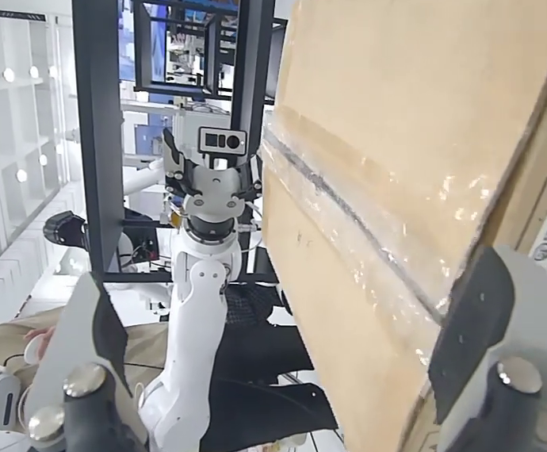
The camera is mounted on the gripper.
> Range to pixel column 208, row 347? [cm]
59.7
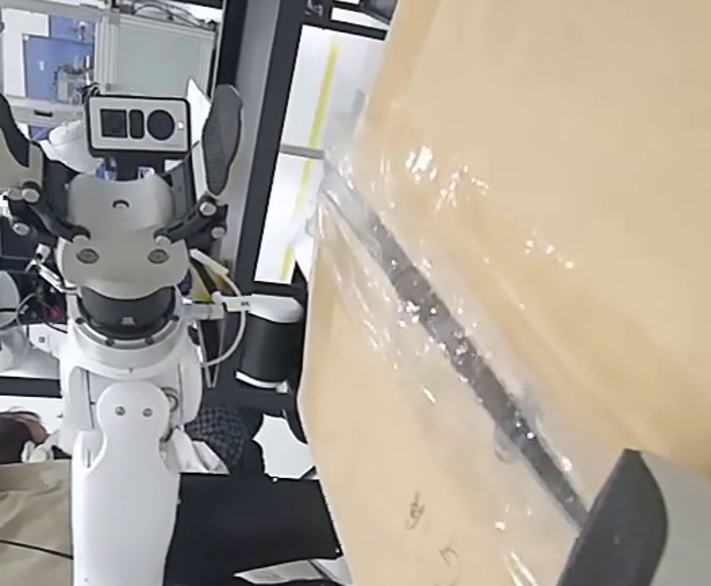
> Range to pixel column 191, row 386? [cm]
48.0
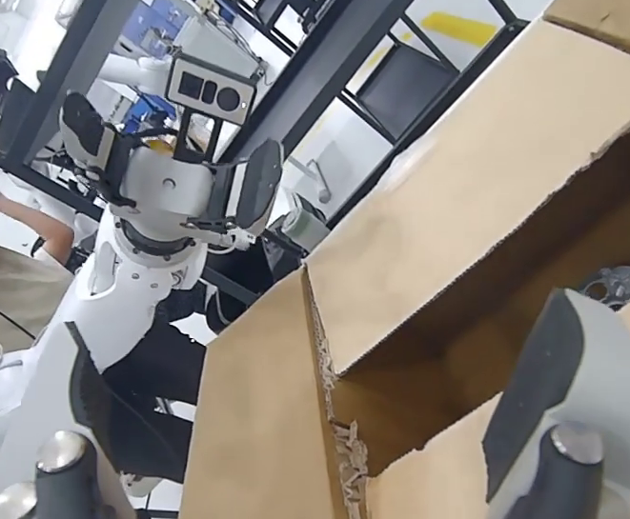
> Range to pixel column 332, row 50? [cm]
81.6
